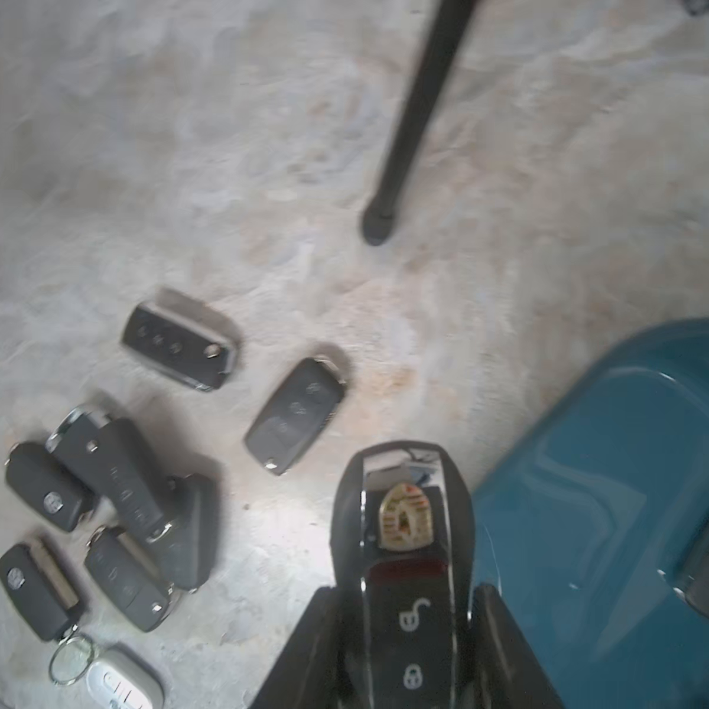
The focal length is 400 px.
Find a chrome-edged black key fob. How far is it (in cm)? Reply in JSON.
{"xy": [177, 345], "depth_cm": 24.1}
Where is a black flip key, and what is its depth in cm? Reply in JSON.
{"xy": [299, 409], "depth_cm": 22.7}
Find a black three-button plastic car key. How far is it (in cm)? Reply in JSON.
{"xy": [39, 589], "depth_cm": 27.3}
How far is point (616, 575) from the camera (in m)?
0.21
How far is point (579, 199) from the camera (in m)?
0.21
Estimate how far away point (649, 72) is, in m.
0.20
